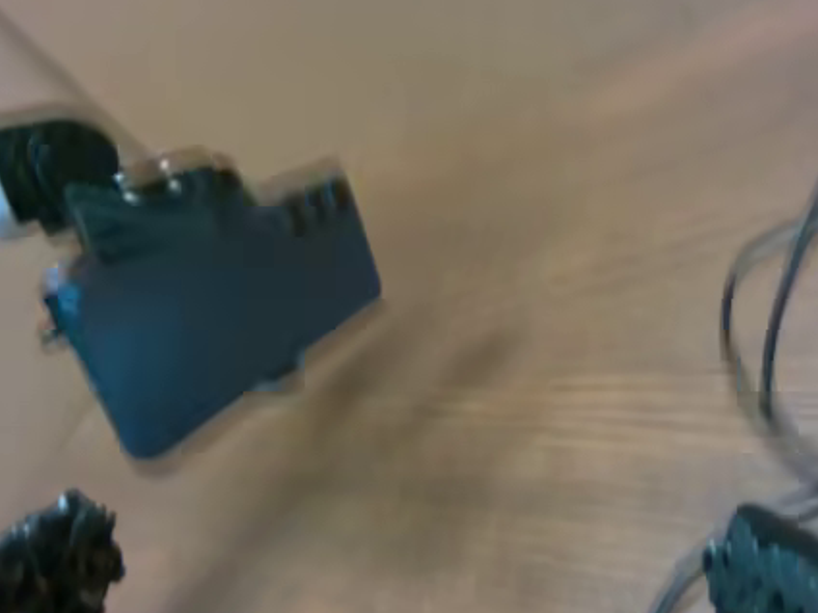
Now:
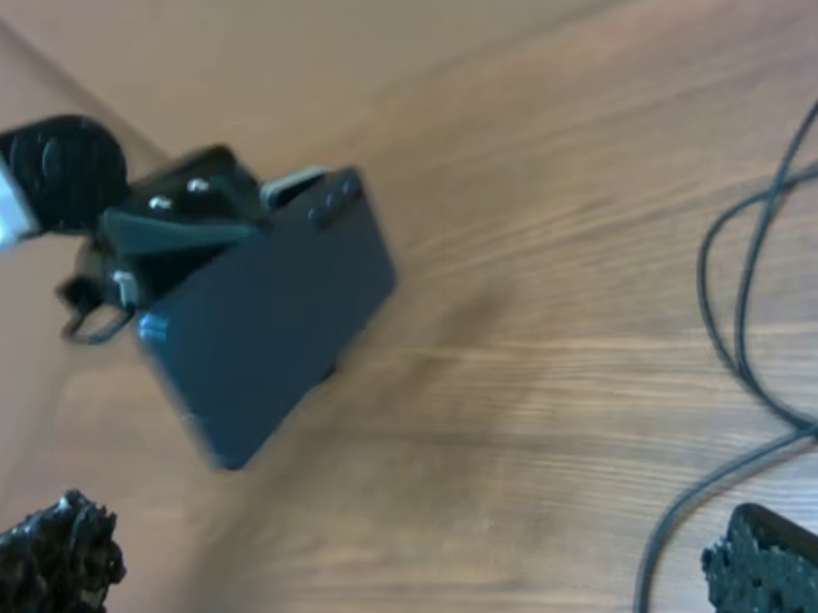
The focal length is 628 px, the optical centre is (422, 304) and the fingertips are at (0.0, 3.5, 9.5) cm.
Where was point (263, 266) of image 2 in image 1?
[218, 253]
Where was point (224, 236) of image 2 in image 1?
[183, 219]
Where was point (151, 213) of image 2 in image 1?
[112, 184]
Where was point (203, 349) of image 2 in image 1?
[131, 326]
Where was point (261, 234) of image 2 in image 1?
[223, 222]
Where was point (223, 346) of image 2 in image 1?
[157, 327]
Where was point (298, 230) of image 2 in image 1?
[269, 228]
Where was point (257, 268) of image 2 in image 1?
[211, 254]
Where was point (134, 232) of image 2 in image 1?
[88, 200]
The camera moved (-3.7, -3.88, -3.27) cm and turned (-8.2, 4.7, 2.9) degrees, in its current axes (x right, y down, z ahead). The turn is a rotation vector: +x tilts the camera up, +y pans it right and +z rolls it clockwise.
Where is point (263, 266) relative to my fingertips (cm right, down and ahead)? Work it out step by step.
In image 1: (218, 253)
Lens distortion: small
Corrected for the turn = (218, 253) rotated by (8.2, -4.7, -2.9) degrees = (149, 170)
Disparity in x = 149 - 263 = -114 px
Pixels from centre = 149 - 422 = -273 px
Depth = (focal length × move right - pixels from centre × move ahead) / disparity = (628 × (-3.7) - (-273) × (-3.27)) / (-114) = (-2323.6 - 892.71) / (-114) = -3216.31 / (-114) = 28.2 cm
Right of the camera = (x - centre x) × depth / focal length = (263 - 422) × 28.2 / 628 = -7.1 cm
Down from the camera = (y - centre y) × depth / focal length = (266 - 304) × 28.2 / 628 = -1.7 cm
Offset = (right, down, depth) - fingertips = (-7.1, -1.7, 28.2) - (0.0, 3.5, 9.5) = (-7.1, -5.2, 18.7) cm
Between the fingers? no
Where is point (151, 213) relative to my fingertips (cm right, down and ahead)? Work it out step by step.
In image 1: (112, 184)
Lens distortion: small
Corrected for the turn = (112, 184) rotated by (8.2, -4.7, -2.9) degrees = (23, 98)
Disparity in x = 23 - 151 = -128 px
Pixels from centre = 23 - 422 = -399 px
Depth = (focal length × move right - pixels from centre × move ahead) / disparity = (628 × (-3.7) - (-399) × (-3.27)) / (-128) = (-2323.6 - 1304.73) / (-128) = -3628.33 / (-128) = 28.3 cm
Right of the camera = (x - centre x) × depth / focal length = (151 - 422) × 28.3 / 628 = -12.2 cm
Down from the camera = (y - centre y) × depth / focal length = (213 - 304) × 28.3 / 628 = -4.1 cm
Offset = (right, down, depth) - fingertips = (-12.2, -4.1, 28.3) - (0.0, 3.5, 9.5) = (-12.2, -7.6, 18.8) cm
Between the fingers? no
